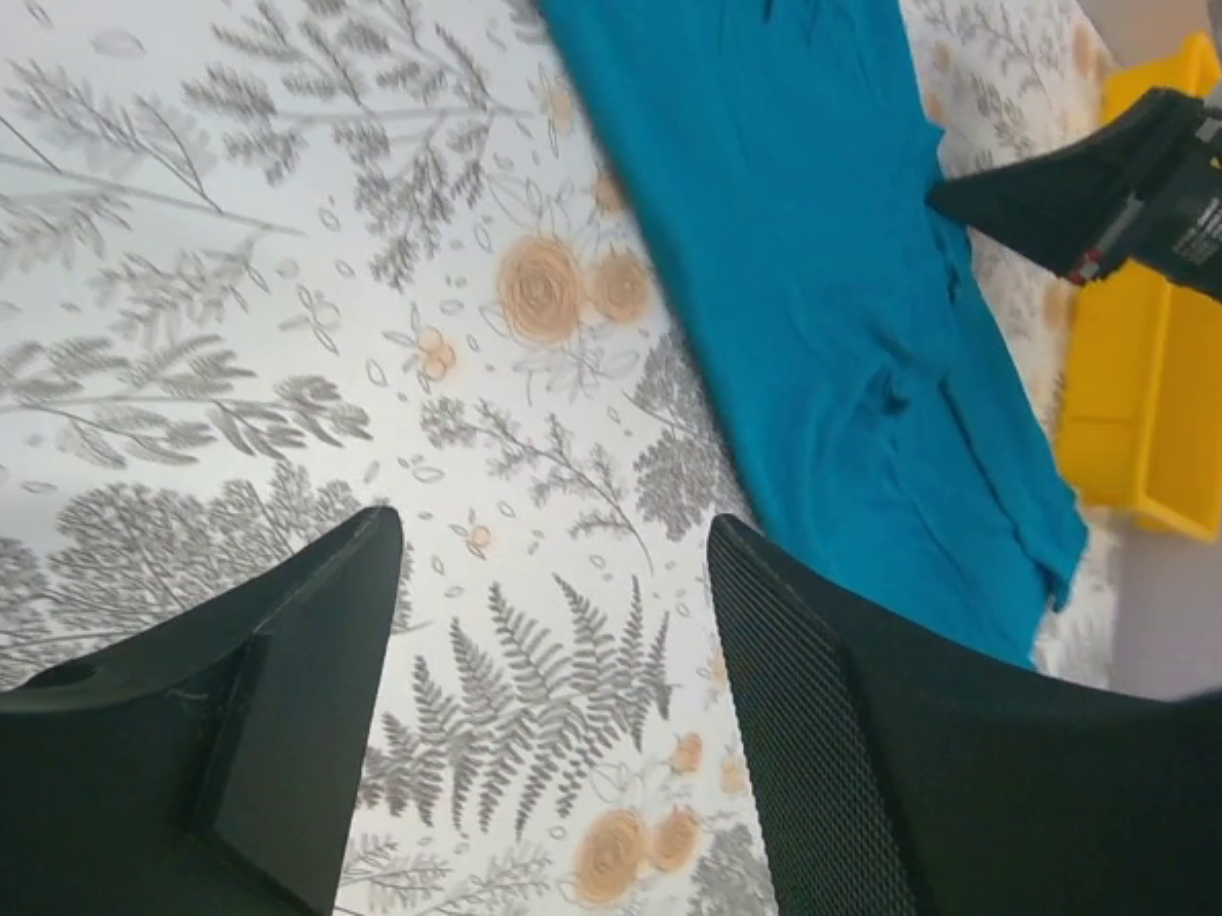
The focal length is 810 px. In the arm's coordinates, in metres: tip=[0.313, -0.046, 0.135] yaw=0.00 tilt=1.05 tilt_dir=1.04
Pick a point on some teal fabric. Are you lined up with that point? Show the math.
Teal fabric: at (738, 58)
Spot straight below the gripper: (284, 478)
Gap right in the image ≈ 0.199 m
Gap up in the image ≈ 0.176 m
Image right, in the arm's axes = (cos(yaw), sin(yaw)) = (cos(0.00), sin(0.00)) = (1.000, 0.000)
Image up, in the arm's axes = (-sin(yaw), cos(yaw)) = (0.000, 1.000)
Move = gap right · image right + gap up · image up = 0.199 · (1.000, 0.000) + 0.176 · (0.000, 1.000) = (0.199, 0.176) m
New position = tip + move = (0.313, -0.046) + (0.199, 0.176) = (0.512, 0.130) m
Distance to move = √(0.199² + 0.176²) = 0.266 m
Lined up (within 0.02 m)? 0.266 ≥ 0.02, so no
